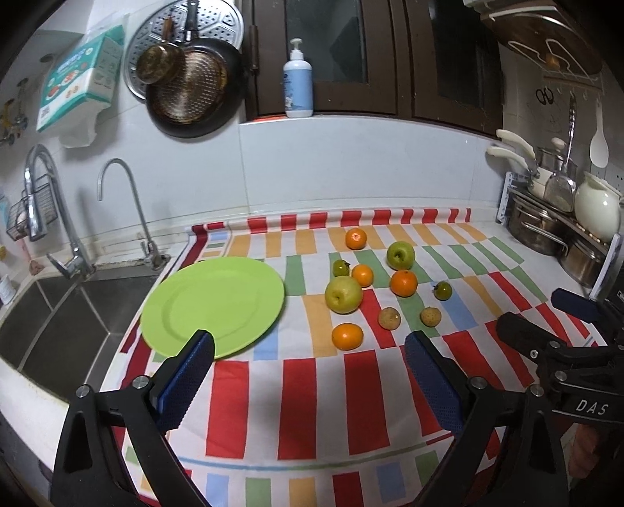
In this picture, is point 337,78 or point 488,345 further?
point 337,78

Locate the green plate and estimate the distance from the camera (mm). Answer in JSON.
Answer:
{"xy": [213, 306], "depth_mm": 326}

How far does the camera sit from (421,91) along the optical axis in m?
0.443

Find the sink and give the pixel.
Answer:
[59, 332]

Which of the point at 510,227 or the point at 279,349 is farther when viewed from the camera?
the point at 510,227

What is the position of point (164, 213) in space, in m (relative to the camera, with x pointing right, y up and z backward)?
(-0.355, 0.125, -0.501)

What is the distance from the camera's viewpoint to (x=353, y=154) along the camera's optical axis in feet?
1.557

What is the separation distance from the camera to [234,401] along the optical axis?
0.686 feet

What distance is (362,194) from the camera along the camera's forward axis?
527 mm

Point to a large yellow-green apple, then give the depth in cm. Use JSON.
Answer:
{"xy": [343, 295], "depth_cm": 29.3}

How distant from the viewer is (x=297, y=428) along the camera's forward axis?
0.607 ft

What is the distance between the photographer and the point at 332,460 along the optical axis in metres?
0.156

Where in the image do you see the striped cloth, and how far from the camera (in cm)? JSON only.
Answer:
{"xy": [296, 398], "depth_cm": 21.3}

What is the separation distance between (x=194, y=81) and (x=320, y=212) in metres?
0.392

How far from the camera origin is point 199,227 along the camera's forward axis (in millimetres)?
503

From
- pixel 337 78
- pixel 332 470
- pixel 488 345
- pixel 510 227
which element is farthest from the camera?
pixel 510 227

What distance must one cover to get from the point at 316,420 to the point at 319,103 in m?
0.586

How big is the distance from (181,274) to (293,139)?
13.55 inches

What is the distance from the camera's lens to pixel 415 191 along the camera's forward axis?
529 millimetres

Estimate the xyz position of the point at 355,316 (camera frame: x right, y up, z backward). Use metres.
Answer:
(0.061, -0.068, -0.308)

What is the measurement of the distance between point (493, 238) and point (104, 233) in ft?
3.386
